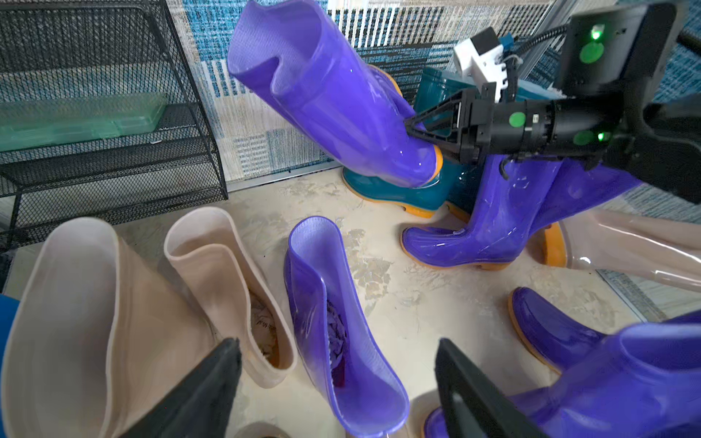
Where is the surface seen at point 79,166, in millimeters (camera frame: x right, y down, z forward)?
(-458, -76, 432)

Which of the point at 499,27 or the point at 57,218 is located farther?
the point at 499,27

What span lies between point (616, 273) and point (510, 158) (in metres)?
0.533

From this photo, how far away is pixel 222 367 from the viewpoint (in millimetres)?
79

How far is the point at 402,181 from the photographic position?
1.080 ft

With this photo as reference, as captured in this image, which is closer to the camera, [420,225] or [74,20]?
[74,20]

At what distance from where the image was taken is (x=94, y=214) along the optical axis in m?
0.497

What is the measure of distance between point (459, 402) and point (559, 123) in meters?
0.290

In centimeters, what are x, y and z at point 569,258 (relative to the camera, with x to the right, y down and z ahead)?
(47.7, 8.9, 50.6)

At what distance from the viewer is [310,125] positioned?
0.240 meters

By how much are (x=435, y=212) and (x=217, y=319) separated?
0.481 m

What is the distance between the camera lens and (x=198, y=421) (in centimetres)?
6.5

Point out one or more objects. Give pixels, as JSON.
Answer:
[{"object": "upright tall purple boot", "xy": [341, 303]}]

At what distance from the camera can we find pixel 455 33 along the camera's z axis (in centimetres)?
53.3

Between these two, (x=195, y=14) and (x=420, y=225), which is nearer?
(x=195, y=14)

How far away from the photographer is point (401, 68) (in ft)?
1.797

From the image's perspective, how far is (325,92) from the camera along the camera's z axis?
0.215m

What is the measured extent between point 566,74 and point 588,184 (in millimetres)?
273
